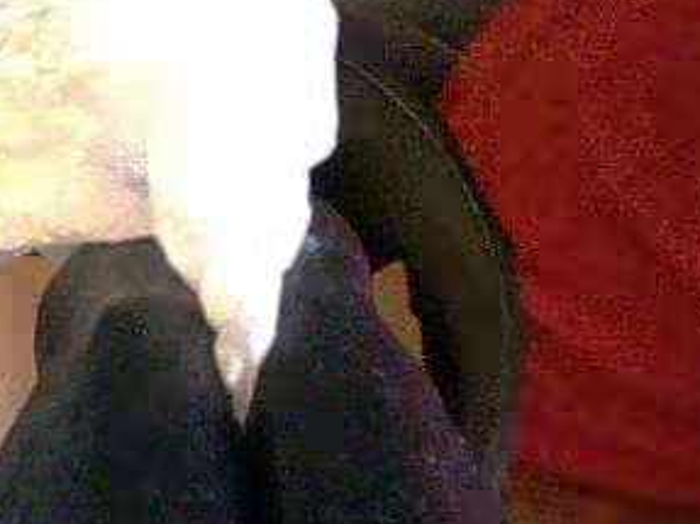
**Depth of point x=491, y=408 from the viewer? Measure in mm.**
About 405 mm.

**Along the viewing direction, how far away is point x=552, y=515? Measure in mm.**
The camera is 672 mm from point x=552, y=515.

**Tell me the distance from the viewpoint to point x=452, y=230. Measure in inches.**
16.8 in.

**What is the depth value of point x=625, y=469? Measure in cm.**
It's roughly 58.6 cm from the lens.

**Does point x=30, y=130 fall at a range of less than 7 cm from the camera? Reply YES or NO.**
NO

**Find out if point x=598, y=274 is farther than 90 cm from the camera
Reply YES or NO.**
NO

